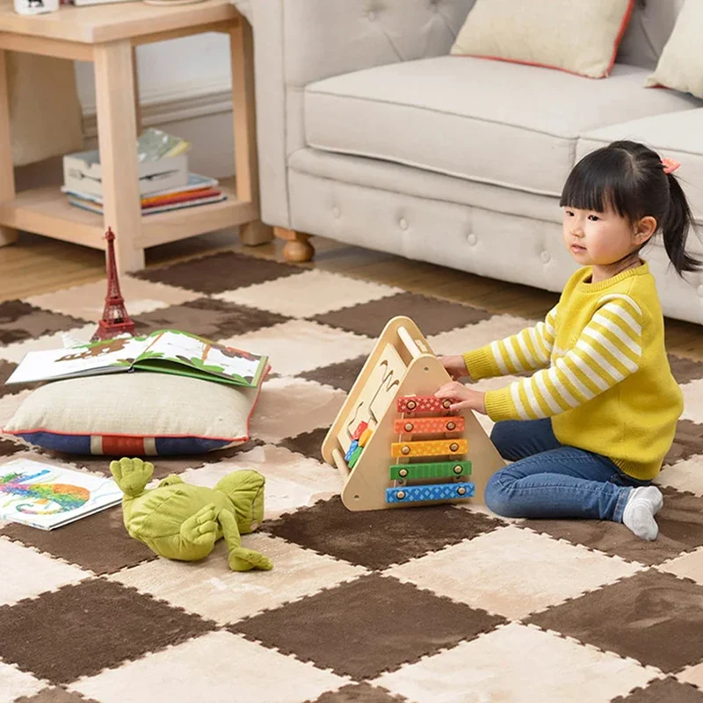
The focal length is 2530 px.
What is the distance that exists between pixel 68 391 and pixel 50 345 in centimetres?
102

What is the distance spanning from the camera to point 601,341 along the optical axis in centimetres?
331

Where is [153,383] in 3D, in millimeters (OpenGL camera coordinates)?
(-299, -48, -3811)

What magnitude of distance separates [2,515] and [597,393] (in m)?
0.82

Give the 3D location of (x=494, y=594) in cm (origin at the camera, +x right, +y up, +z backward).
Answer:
(17, -29, -301)

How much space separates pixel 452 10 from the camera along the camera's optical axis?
236 inches

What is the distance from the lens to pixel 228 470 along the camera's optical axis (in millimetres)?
3704

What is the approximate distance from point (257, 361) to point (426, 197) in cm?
118

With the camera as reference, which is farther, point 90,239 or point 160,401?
point 90,239

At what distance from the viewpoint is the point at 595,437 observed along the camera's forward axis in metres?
3.45

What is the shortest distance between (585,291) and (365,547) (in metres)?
0.49

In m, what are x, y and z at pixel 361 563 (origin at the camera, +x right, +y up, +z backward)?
(0.01, -0.27, -3.16)

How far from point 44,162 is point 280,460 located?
124 inches

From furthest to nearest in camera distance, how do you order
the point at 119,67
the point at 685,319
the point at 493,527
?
1. the point at 119,67
2. the point at 685,319
3. the point at 493,527

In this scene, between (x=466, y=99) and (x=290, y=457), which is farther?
(x=466, y=99)

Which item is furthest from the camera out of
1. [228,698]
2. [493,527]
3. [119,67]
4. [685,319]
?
[119,67]

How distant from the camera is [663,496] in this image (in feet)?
11.5

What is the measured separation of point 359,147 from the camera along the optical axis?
5.42 m

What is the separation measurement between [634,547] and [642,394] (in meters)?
0.27

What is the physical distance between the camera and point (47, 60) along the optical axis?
249 inches

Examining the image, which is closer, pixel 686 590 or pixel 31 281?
pixel 686 590

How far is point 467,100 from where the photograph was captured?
16.6 ft

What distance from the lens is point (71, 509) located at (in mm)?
3442
